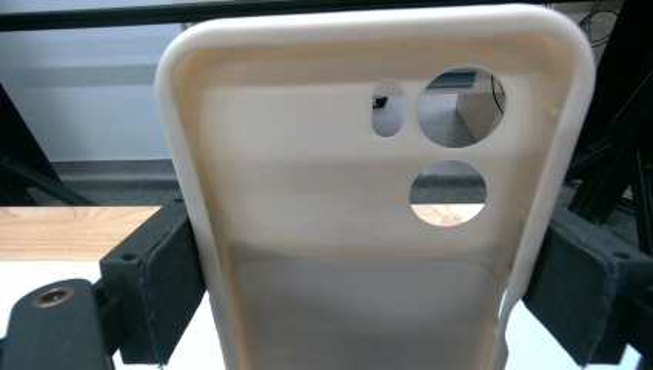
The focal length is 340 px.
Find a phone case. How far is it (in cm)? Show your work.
Pixel: (370, 232)
Opposite edges: (180, 187), (559, 187)
Span in the image = 559 - 180 = 379 px
Real span ~ 7.8 cm
Depth = focal length * real span / span in the image = 340 * 7.8 / 379 = 7.0 cm
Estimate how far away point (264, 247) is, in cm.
8.1
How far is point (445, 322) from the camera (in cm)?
8.7
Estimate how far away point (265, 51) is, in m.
0.062
